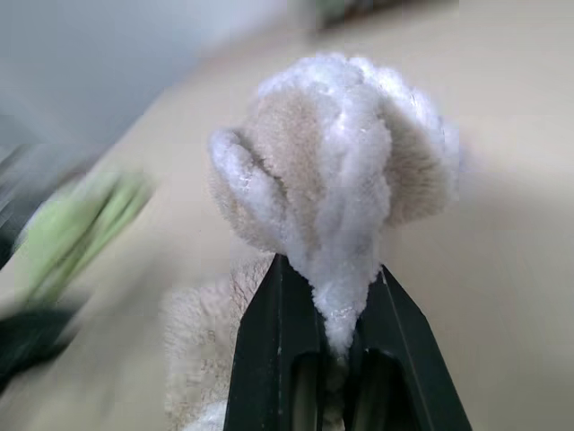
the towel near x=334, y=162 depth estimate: 6.2 cm
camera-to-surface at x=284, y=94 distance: 7.3 cm
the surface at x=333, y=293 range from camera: 6.2 cm
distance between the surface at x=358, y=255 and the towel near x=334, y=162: 1.7 cm
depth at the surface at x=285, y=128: 7.1 cm
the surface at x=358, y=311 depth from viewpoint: 6.1 cm
